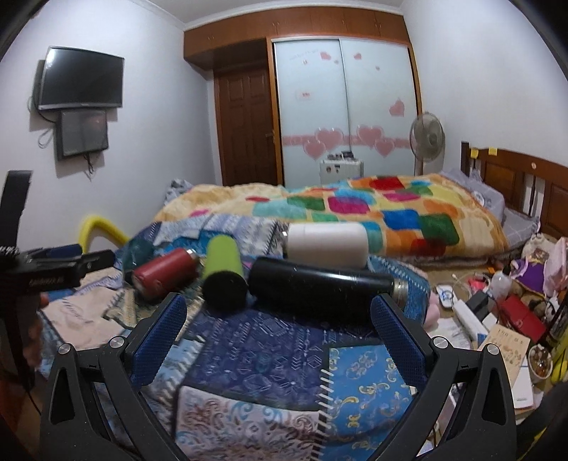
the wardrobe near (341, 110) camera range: 187 cm
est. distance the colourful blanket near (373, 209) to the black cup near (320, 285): 65 cm
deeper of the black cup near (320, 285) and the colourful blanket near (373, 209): The colourful blanket
